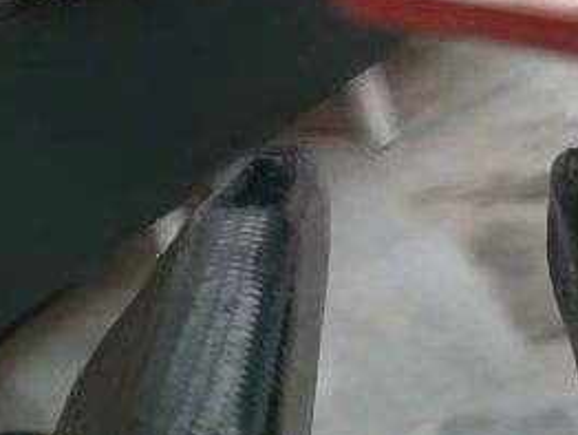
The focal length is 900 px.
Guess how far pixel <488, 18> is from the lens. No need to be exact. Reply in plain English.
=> Pixel <488, 18> sits about 31cm away.
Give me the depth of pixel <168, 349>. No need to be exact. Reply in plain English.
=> It's about 6cm away.
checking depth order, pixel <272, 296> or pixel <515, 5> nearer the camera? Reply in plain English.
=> Pretty sure it's pixel <272, 296>.
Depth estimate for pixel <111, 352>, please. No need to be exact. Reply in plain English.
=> Somewhere near 7cm.
